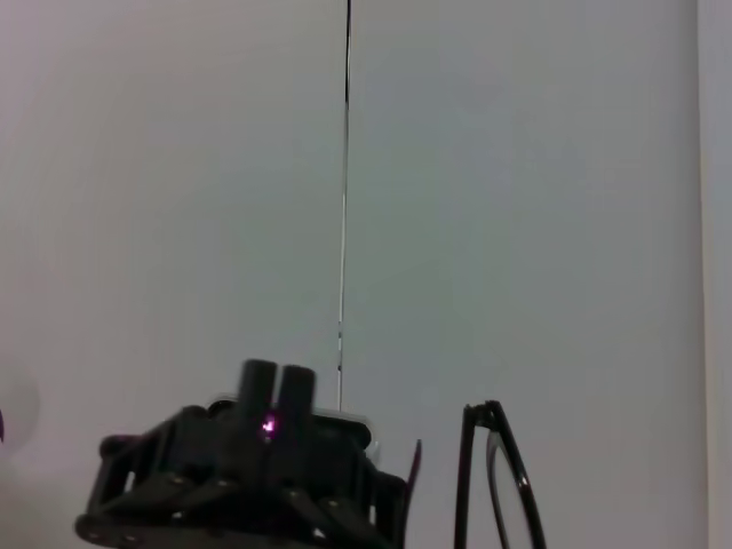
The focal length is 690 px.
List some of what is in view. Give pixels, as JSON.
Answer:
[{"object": "glasses", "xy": [494, 482]}]

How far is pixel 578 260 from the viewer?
73.8 cm

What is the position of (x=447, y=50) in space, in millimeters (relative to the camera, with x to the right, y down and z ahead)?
(79, -242, 748)

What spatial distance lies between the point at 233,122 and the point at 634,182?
431 millimetres

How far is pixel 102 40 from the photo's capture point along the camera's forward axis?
731 mm

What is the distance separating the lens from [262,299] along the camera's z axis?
721mm

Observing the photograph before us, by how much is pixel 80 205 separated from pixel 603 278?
1.800 feet

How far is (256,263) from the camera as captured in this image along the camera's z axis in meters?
0.723

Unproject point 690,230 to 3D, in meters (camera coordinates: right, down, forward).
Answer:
(0.337, -0.049, 0.745)

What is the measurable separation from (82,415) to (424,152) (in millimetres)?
440

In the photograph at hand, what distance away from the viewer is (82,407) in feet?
2.278

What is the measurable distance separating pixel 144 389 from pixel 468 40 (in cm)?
49.8

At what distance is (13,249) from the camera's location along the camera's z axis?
2.306 ft

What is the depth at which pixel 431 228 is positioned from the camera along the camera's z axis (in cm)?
73.4

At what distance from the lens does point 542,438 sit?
72.3cm
